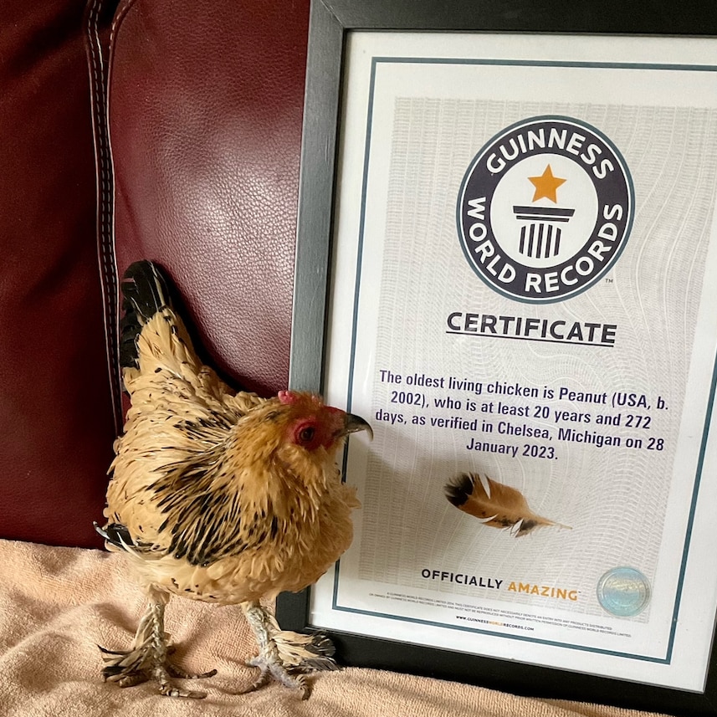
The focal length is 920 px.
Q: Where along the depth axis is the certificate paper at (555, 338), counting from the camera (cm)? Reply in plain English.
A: The z-distance from the camera to the certificate paper at (555, 338) is 44.2 cm.
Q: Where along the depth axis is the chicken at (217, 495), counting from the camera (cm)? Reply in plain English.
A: The z-distance from the camera to the chicken at (217, 495) is 41.7 cm.
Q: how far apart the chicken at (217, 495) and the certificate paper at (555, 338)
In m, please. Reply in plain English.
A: The straight-line distance between the chicken at (217, 495) and the certificate paper at (555, 338) is 0.176 m.
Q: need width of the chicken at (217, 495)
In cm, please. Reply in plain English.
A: From the image, the width of the chicken at (217, 495) is estimated at 13.7 cm.
